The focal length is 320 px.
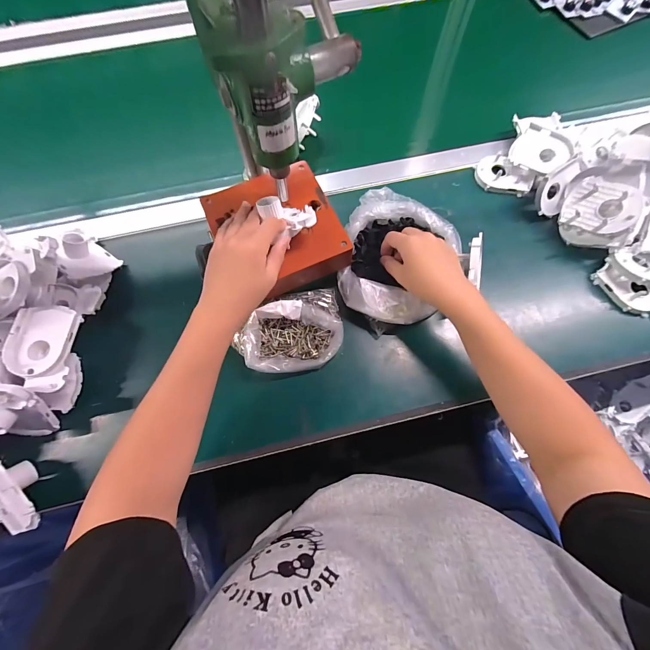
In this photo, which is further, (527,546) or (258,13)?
(527,546)

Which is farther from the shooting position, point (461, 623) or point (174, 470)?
point (174, 470)

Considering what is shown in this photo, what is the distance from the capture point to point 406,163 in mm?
549

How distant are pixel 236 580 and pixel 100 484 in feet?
0.467

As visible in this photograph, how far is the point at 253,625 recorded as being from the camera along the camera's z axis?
0.207 metres

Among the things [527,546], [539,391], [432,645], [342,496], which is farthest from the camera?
[342,496]

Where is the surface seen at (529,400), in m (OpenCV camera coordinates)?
(0.208, 0.077, 0.327)

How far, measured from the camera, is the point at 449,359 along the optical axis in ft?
1.385

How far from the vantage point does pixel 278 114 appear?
258mm

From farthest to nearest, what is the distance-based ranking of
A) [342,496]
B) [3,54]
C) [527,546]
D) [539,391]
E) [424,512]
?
[3,54], [342,496], [539,391], [424,512], [527,546]

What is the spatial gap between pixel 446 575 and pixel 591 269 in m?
0.445

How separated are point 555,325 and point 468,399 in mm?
164

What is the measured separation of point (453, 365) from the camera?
417 millimetres

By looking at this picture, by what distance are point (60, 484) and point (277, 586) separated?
1.057ft

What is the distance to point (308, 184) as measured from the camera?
1.367 feet

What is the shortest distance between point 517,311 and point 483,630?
356 mm

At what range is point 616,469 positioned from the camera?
284 mm

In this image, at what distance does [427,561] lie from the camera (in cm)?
23.8

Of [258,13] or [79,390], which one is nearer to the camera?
[258,13]

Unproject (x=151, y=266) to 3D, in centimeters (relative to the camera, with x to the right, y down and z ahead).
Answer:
(-25.3, -8.6, 47.0)

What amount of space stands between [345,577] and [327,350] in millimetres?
229

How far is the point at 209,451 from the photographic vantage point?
1.230 ft

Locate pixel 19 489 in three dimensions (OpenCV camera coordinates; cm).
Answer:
(-31.4, 17.0, 33.0)
